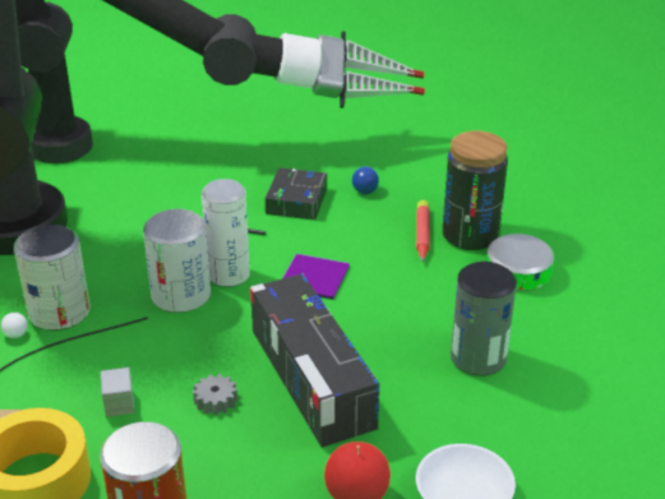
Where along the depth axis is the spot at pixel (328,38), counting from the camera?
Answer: 1.56 m
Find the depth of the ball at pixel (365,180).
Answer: 1.52 m
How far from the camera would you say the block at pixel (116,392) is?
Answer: 1.17 m
